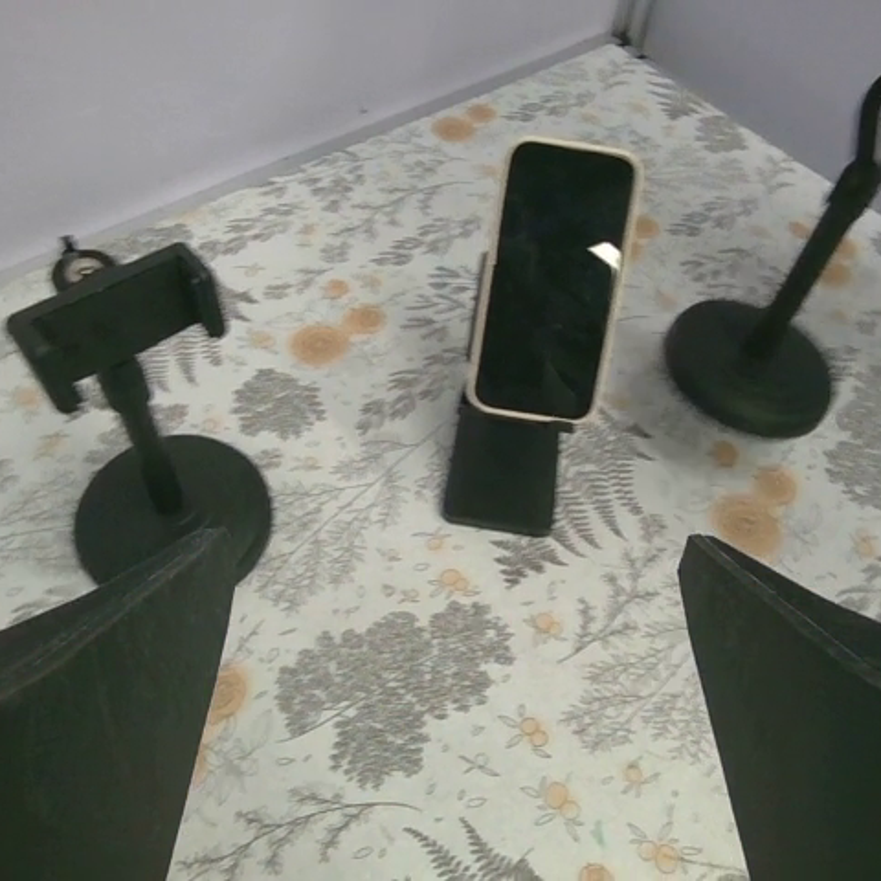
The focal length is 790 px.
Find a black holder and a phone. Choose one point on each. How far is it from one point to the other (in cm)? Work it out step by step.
Black holder: pixel (178, 487), depth ≈ 43.8 cm
Phone: pixel (551, 283), depth ≈ 43.2 cm
Difference in the image plane ≈ 23.5 cm
Depth difference = 43.8 − 43.2 = 0.6 cm
Total distance = √(difference in the image plane² + depth difference²) = √(23.5² + 0.6²) = 23.5 cm
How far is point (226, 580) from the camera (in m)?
0.145
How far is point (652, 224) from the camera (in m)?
0.676
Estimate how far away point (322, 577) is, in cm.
45.8
